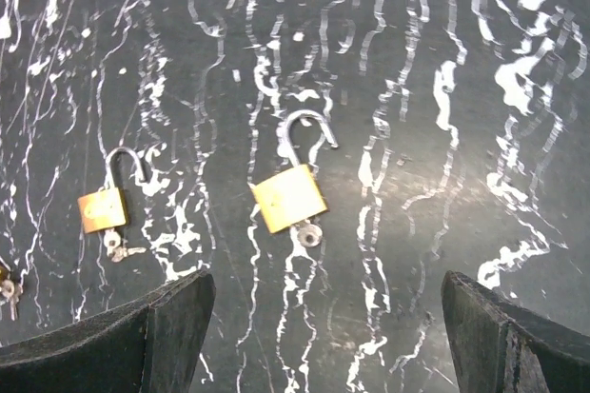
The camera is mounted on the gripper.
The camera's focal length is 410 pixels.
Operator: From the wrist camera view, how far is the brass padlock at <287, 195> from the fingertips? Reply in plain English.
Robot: The gap from the gripper tips to the brass padlock at <287, 195> is around 7.1in.
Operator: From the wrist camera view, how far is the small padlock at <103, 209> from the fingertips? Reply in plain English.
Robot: The gap from the gripper tips to the small padlock at <103, 209> is around 10.9in.
